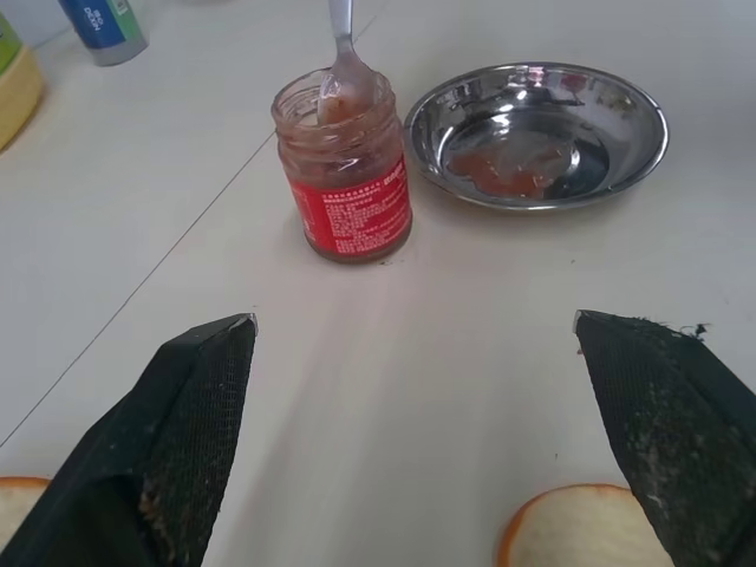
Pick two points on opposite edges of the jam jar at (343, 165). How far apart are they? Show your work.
Physical size ≈ 5.4 cm
Opposite edges: (286, 175), (403, 155)
Size in pixels = √((403 - 286)² + (175 - 155)²) = 119 px
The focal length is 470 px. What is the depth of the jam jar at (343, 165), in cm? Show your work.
Depth = focal length · physical size / size in pixels = 470 · 5.4 / 119 = 21.3 cm
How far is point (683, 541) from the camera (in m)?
0.068
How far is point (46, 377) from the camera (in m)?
0.224
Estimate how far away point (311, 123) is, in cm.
19.4
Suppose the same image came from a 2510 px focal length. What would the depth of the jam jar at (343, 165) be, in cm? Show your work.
Depth = focal length · physical size / size in pixels = 2510 · 5.4 / 119 = 113.9 cm
